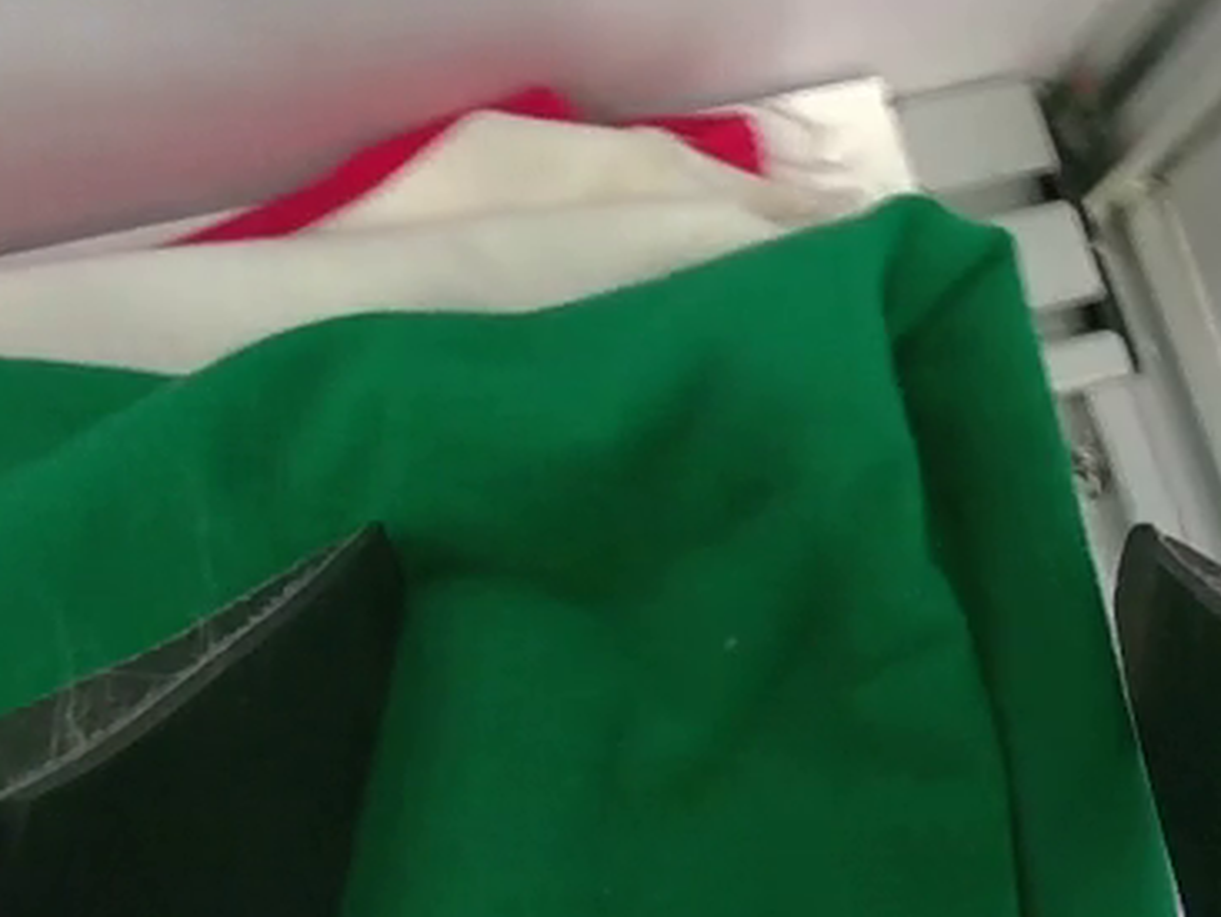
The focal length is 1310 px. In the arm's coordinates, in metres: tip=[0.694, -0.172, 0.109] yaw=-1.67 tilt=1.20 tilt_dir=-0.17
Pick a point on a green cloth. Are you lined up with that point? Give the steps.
Green cloth: at (765, 878)
Where the gripper would land, going straight down: (752, 574)
Offset right in the image ≈ 0.001 m
Offset up in the image ≈ -0.033 m
Image right, in the arm's axes = (cos(yaw), sin(yaw)) = (cos(-1.67), sin(-1.67)) = (-0.099, -0.995)
Image up, in the arm's axes = (-sin(yaw), cos(yaw)) = (0.995, -0.099)
Move = offset right × image right + offset up × image up = 0.001 × (-0.099, -0.995) + (-0.033) × (0.995, -0.099) = (-0.033, 0.002) m
Target = tip + move = (0.694, -0.172) + (-0.033, 0.002) = (0.661, -0.170) m
Distance to move = √((-0.033)² + 0.002²) = 0.033 m
Lined up (within 0.02 m)? 0.033 ≥ 0.02, so no
